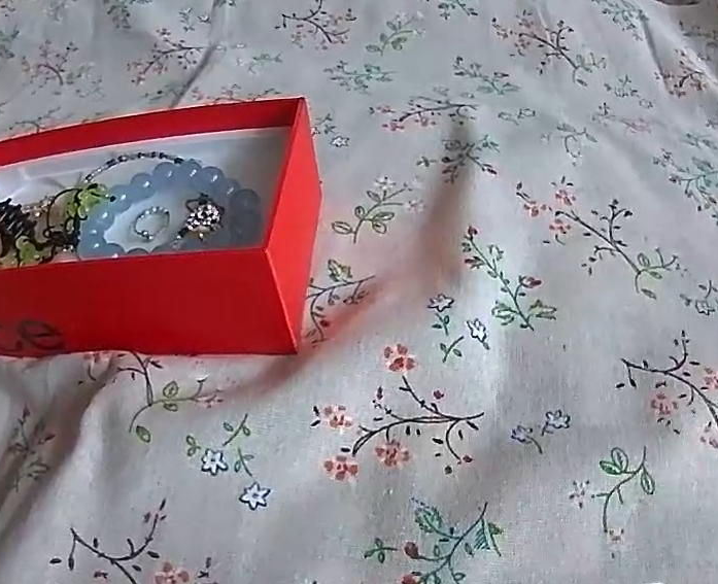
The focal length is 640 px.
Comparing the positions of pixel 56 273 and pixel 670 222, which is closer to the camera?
pixel 56 273

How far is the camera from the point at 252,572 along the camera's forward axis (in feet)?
0.612

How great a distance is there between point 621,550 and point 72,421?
202mm

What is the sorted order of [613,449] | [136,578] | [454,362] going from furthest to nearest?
[454,362], [613,449], [136,578]

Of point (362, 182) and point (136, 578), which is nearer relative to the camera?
point (136, 578)

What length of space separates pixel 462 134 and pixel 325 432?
0.186m

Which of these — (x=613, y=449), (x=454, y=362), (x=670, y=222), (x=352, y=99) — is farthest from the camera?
(x=352, y=99)

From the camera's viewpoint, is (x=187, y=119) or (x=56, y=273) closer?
(x=56, y=273)

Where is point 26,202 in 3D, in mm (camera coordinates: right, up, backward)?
(-161, 50, -281)

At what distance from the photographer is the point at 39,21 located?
0.470 meters

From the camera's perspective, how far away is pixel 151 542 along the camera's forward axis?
0.638ft

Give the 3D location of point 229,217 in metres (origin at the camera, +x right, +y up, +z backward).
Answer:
(-0.049, 0.029, -0.239)

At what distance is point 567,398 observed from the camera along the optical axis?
227 mm

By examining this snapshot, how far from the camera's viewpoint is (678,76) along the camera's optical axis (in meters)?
0.391

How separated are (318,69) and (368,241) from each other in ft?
0.604

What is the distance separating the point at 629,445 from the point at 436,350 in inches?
3.13

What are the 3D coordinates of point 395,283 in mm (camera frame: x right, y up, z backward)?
(15, 3, -261)

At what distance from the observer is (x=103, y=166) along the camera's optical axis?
260 mm

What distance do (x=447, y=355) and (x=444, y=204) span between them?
88 millimetres

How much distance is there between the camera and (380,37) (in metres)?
0.430

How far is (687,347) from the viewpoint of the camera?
0.237 meters

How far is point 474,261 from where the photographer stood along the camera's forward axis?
0.260 m

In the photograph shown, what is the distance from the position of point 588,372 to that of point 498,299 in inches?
1.87
